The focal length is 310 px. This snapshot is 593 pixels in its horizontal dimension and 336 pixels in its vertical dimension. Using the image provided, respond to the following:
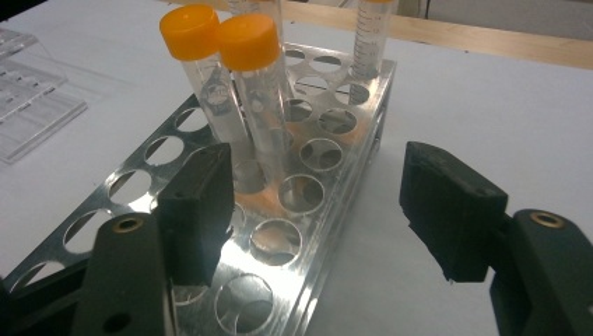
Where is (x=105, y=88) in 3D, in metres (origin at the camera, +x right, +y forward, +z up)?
(-0.198, 0.313, 0.082)

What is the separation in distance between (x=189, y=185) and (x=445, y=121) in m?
0.236

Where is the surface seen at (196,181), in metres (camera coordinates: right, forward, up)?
(-0.025, 0.077, -0.003)

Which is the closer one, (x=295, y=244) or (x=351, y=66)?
(x=295, y=244)

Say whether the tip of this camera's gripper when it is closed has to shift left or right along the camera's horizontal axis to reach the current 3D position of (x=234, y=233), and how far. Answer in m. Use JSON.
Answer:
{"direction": "left", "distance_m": 0.032}

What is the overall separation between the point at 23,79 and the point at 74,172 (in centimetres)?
11.6

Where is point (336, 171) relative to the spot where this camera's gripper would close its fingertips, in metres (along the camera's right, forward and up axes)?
(0.008, 0.018, 0.005)

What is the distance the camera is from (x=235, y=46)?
10.1cm

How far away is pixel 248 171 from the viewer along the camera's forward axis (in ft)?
0.437

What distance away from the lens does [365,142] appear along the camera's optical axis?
0.481ft

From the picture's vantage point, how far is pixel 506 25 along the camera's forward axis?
1654 mm

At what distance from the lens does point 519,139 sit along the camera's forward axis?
0.234 m

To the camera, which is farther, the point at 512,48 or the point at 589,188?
the point at 512,48

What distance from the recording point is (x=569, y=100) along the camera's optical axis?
0.259m

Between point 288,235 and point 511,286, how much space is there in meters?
0.068

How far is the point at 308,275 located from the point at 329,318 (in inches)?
2.78

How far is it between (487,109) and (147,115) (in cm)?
30.2

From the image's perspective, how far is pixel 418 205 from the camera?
9.2 cm

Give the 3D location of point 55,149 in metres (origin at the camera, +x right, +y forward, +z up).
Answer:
(-0.208, 0.260, 0.016)

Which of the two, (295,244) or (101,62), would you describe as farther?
(101,62)

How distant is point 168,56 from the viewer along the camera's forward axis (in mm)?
346

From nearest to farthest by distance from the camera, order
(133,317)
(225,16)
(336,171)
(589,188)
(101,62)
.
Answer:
1. (133,317)
2. (336,171)
3. (589,188)
4. (101,62)
5. (225,16)

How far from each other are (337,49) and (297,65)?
16.8 centimetres

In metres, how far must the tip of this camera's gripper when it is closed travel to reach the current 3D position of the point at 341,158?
0.027

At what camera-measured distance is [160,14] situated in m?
0.418

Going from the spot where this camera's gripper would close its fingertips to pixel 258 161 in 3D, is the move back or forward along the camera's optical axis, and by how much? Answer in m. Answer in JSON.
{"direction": "forward", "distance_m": 0.024}

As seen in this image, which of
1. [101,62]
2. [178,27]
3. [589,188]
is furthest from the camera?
[101,62]
